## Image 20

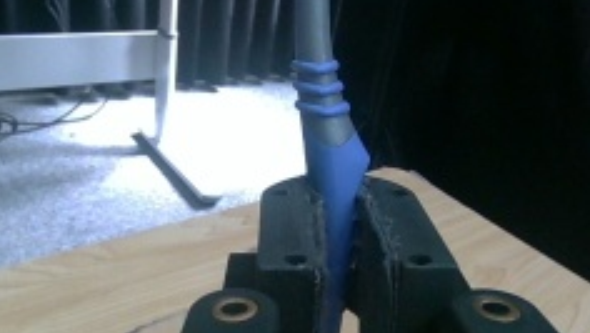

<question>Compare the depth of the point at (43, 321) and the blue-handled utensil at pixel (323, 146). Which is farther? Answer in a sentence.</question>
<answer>That would be the point at (43, 321).</answer>
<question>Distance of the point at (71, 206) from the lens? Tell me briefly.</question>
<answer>Estimated at 1.50 meters.</answer>
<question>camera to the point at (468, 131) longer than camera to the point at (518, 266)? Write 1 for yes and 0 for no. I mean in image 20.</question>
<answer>1</answer>
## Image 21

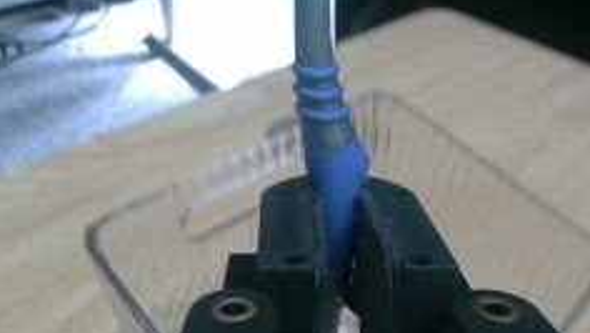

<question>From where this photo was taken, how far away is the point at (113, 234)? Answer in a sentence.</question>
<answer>The depth is 0.14 meters.</answer>
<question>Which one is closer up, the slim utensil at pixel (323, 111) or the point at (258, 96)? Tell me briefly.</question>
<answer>Closer: the slim utensil at pixel (323, 111)</answer>
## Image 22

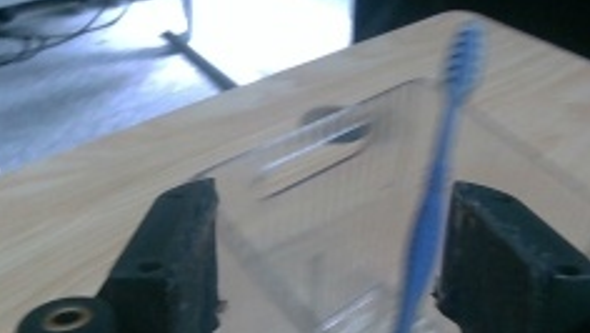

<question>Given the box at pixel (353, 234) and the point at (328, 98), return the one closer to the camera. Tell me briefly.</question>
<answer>the box at pixel (353, 234)</answer>
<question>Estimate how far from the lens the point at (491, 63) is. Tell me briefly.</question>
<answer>Depth: 0.49 meters.</answer>
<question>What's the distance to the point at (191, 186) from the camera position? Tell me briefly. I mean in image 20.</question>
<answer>Depth: 1.66 meters.</answer>
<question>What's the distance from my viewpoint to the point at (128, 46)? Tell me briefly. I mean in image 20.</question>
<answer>1.64 meters.</answer>
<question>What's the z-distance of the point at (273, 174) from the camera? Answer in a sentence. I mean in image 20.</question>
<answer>I'd say 1.89 meters.</answer>
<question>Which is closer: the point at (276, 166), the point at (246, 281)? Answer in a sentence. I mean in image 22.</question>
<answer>The point at (246, 281) is nearer.</answer>
